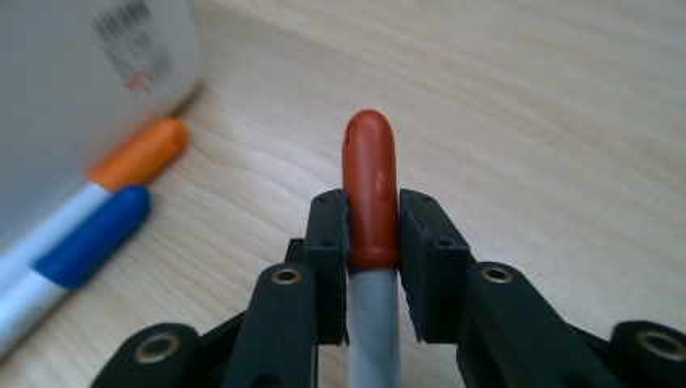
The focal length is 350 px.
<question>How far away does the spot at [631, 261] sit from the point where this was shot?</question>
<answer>5.7 inches</answer>
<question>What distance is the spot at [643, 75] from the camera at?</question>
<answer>8.2 inches</answer>
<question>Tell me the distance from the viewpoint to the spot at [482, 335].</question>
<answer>2.4 inches</answer>
